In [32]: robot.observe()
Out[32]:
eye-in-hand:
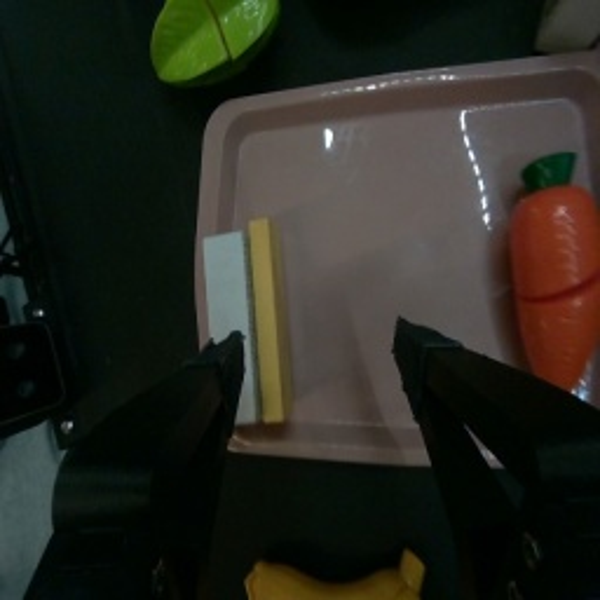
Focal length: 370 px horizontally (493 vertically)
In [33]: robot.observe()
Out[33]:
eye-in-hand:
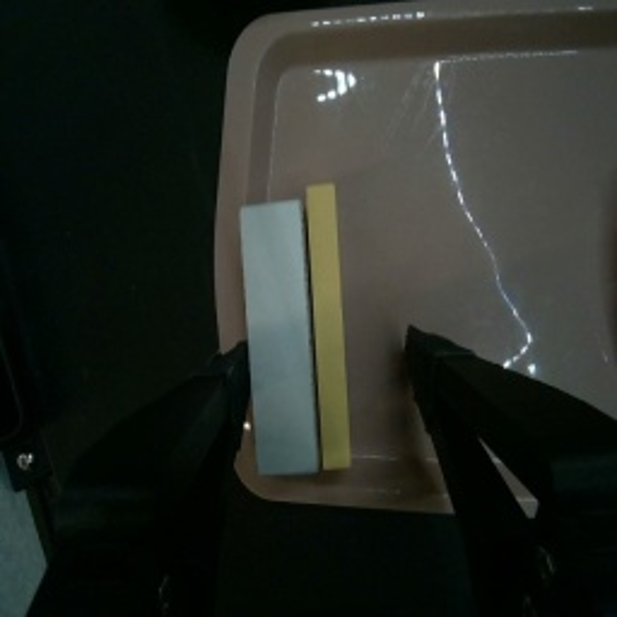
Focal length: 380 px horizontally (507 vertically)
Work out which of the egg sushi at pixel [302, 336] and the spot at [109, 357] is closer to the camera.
The egg sushi at pixel [302, 336].

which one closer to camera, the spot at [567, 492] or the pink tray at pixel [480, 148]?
The spot at [567, 492].

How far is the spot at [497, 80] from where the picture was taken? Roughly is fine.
Approximately 0.16 meters.

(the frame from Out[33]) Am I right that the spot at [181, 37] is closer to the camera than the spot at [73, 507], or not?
No.

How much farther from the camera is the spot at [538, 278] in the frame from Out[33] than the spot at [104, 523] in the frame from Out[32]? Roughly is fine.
0.09 meters.

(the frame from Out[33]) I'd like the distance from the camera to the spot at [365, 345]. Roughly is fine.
Approximately 0.17 meters.

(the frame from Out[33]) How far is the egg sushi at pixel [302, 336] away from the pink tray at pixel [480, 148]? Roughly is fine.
Approximately 0.10 meters.

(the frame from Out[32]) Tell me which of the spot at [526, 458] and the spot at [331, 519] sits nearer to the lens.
The spot at [526, 458].

